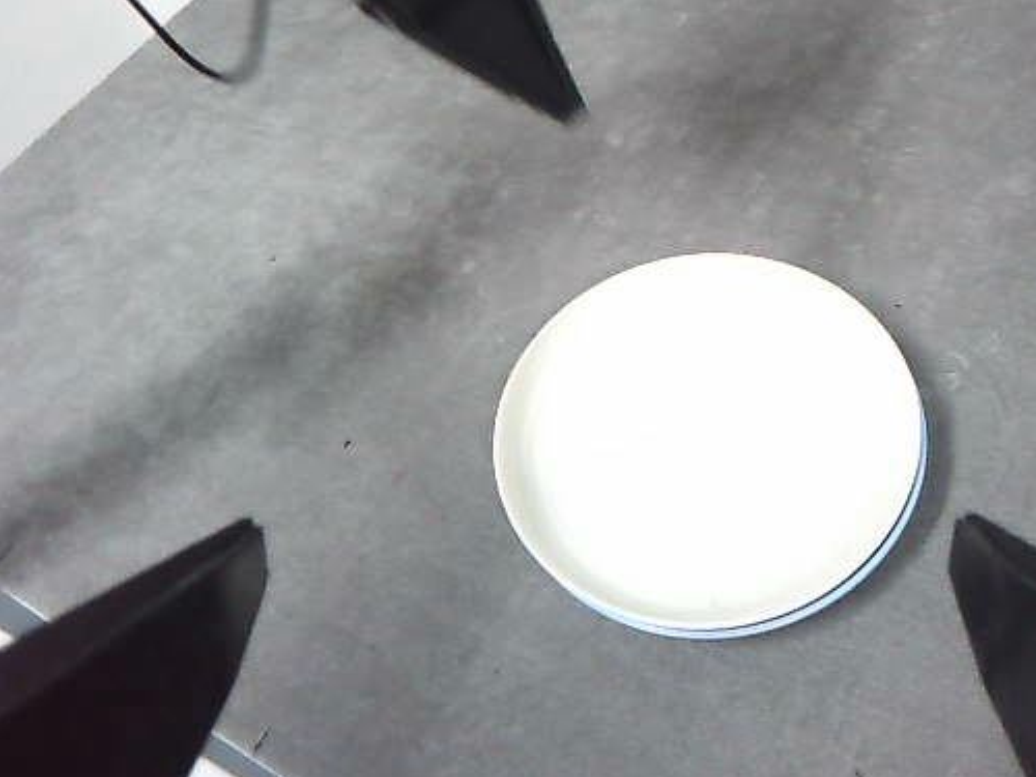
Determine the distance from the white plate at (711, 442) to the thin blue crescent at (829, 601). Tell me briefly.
Around 4.1 inches, point to point.
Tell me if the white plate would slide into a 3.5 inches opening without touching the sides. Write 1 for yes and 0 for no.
0
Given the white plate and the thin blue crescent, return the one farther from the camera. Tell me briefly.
The farther one is the white plate.
